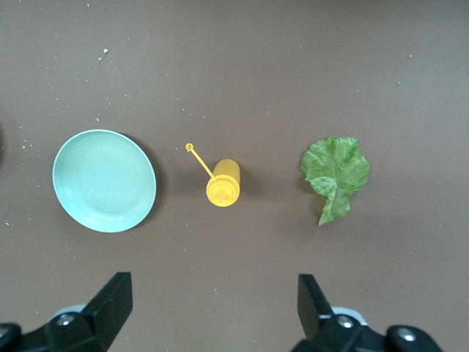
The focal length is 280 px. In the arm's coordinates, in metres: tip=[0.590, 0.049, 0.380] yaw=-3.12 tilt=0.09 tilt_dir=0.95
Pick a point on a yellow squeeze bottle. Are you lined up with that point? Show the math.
Yellow squeeze bottle: at (222, 183)
Spot straight below the gripper: (235, 188)
Gap right in the picture: about -0.018 m
Gap up in the picture: about 0.008 m
Picture right, in the arm's axes = (cos(yaw), sin(yaw)) = (cos(-3.12), sin(-3.12)) = (-1.000, -0.022)
Picture up, in the arm's axes = (-sin(yaw), cos(yaw)) = (0.022, -1.000)
Move = gap right * picture right + gap up * picture up = -0.018 * (-1.000, -0.022) + 0.008 * (0.022, -1.000) = (0.018, -0.008) m
New position = tip + move = (0.590, 0.049) + (0.018, -0.008) = (0.608, 0.041) m
Length of the move = sqrt(0.018^2 + (-0.008)^2) = 0.01970 m
Lined up (within 0.02 m)? 0.01970 < 0.02, so yes
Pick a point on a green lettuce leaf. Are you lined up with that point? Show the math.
Green lettuce leaf: at (335, 172)
Spot straight below the gripper: (235, 188)
Gap right in the picture: about 0.178 m
Gap up in the picture: about -0.001 m
Picture right, in the arm's axes = (cos(yaw), sin(yaw)) = (cos(-3.12), sin(-3.12)) = (-1.000, -0.022)
Picture up, in the arm's axes = (-sin(yaw), cos(yaw)) = (0.022, -1.000)
Move = gap right * picture right + gap up * picture up = 0.178 * (-1.000, -0.022) + (-0.001) * (0.022, -1.000) = (-0.178, -0.003) m
New position = tip + move = (0.590, 0.049) + (-0.178, -0.003) = (0.412, 0.046) m
Length of the move = sqrt((-0.178)^2 + (-0.003)^2) = 0.178 m
Lined up (within 0.02 m)? 0.178 >= 0.02, so no
